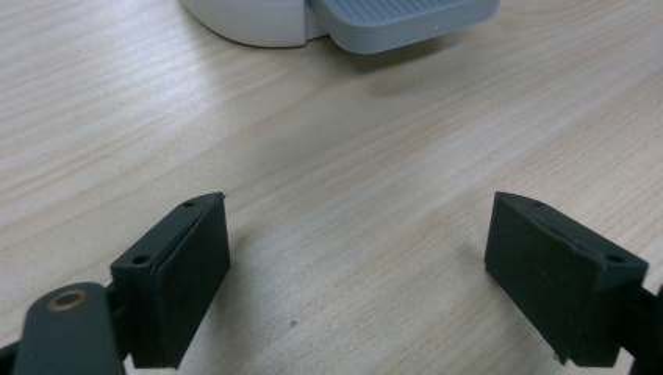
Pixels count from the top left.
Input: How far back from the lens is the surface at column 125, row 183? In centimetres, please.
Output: around 11.9cm
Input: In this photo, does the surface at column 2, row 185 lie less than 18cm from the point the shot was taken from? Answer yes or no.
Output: yes
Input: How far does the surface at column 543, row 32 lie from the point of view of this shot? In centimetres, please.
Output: around 16.3cm
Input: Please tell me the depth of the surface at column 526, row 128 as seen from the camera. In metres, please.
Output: around 0.133m
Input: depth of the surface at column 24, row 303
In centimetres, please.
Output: around 9.8cm
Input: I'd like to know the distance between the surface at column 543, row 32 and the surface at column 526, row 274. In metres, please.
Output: around 0.141m
